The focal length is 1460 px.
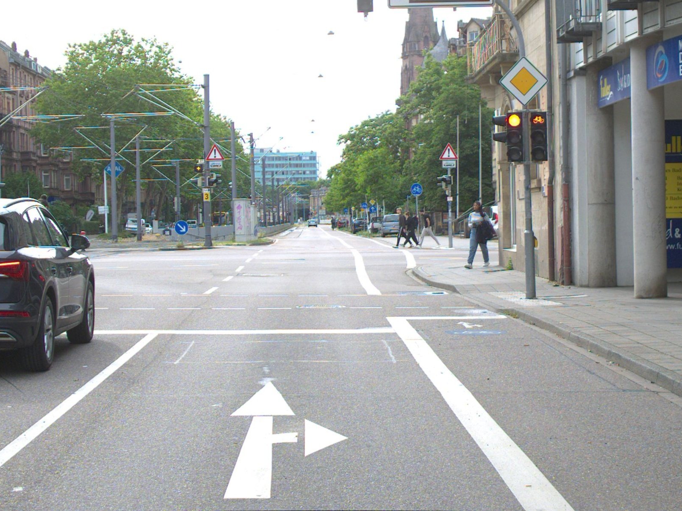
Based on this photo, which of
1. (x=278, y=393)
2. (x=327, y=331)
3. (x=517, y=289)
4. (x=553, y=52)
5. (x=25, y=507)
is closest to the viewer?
(x=25, y=507)

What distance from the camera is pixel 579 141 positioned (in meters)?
26.7

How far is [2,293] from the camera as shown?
12.9 metres

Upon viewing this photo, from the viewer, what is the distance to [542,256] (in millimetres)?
30576

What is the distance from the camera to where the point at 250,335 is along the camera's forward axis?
17.5 meters

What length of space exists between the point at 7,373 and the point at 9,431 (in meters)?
3.59

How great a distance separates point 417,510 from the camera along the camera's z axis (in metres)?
7.55

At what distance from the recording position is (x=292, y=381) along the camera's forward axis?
513 inches

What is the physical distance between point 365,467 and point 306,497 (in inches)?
36.6

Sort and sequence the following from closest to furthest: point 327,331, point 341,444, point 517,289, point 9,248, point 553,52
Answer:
point 341,444 → point 9,248 → point 327,331 → point 517,289 → point 553,52

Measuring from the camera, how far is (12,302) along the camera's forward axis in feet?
42.6

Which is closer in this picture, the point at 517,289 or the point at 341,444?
the point at 341,444

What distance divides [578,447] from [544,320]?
9615 mm

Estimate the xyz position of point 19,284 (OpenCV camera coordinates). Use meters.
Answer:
(-2.86, 0.26, 12.97)

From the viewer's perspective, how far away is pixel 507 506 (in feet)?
25.1

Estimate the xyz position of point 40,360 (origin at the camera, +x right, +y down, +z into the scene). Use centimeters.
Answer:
(-278, 96, 1349)

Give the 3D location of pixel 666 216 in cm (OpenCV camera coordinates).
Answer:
(496, -60, 2233)

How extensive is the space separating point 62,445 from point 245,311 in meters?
12.0

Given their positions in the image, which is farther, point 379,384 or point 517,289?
point 517,289

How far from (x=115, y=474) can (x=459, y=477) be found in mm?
2008

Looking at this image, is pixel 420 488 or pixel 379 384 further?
pixel 379 384

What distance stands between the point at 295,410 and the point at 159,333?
6616 mm

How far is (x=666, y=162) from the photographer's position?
22.3 meters
